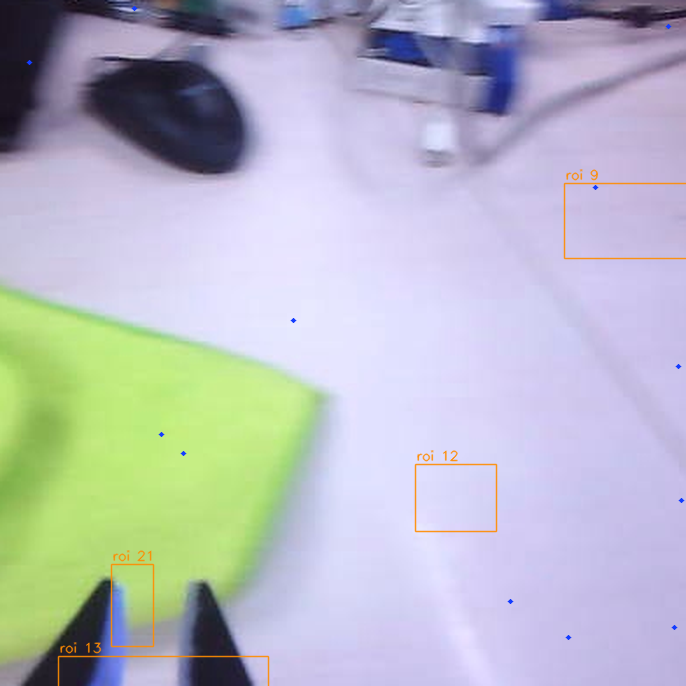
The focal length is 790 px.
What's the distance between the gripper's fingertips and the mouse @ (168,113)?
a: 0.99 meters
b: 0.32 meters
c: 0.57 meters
b
